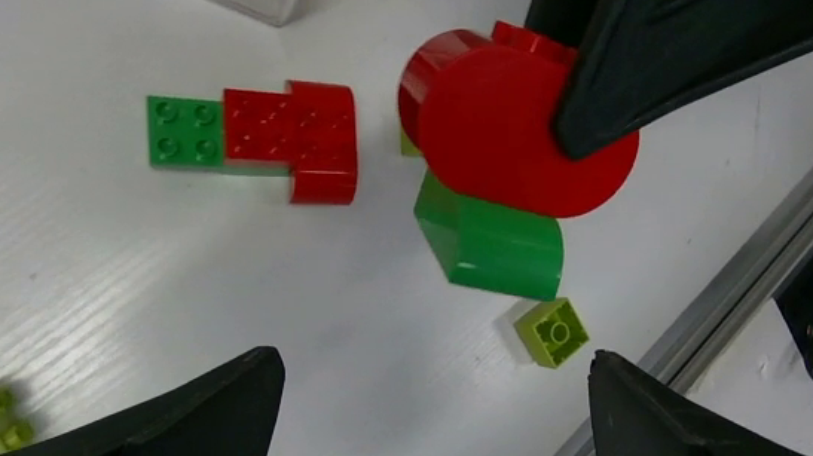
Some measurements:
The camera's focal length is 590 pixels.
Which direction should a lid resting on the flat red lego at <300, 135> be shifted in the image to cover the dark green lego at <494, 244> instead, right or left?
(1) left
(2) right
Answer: (2)
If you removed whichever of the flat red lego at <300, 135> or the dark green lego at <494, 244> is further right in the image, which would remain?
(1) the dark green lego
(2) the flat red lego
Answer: (2)
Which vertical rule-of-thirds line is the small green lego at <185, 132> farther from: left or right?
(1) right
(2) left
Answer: (1)
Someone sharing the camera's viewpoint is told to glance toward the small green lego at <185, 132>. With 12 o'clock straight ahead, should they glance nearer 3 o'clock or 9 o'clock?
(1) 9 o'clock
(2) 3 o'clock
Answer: (1)
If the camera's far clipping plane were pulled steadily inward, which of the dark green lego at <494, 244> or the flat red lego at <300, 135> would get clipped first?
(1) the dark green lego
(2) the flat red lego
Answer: (2)
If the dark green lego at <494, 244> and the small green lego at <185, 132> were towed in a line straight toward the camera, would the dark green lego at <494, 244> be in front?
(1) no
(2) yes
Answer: (2)
